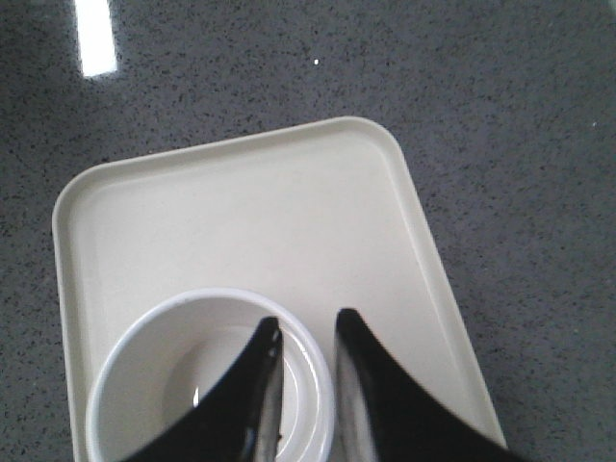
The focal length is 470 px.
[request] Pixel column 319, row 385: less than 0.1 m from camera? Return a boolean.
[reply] false
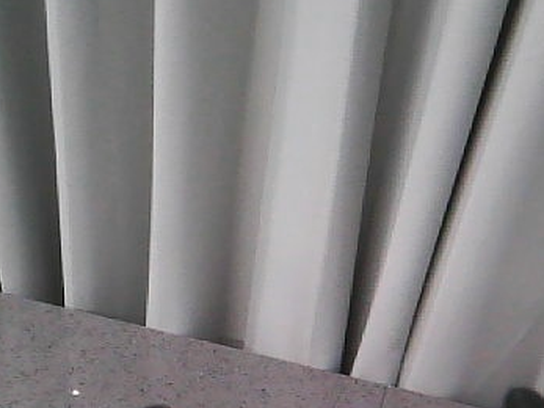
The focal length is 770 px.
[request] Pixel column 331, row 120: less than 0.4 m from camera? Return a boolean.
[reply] false
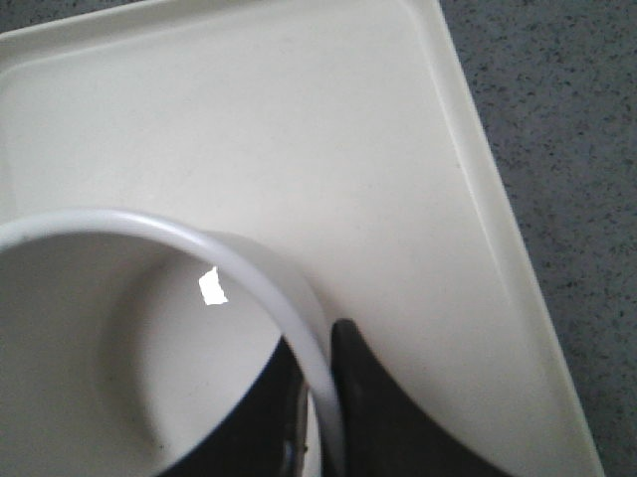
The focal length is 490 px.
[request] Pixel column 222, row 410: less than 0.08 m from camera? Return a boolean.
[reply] false
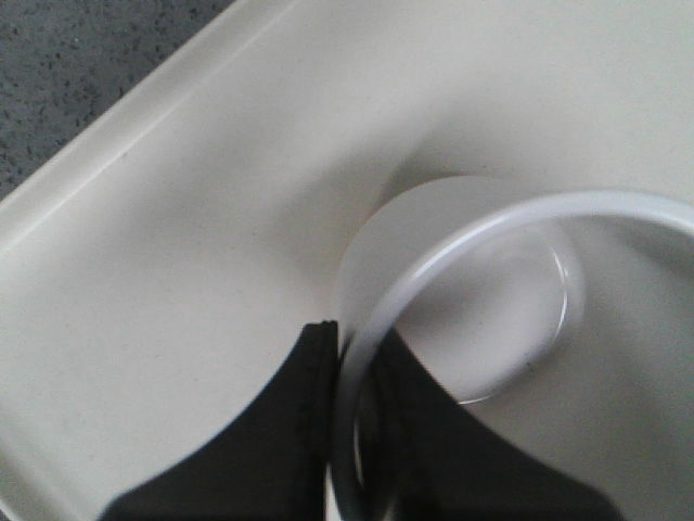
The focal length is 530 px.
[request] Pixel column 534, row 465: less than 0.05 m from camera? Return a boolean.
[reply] false
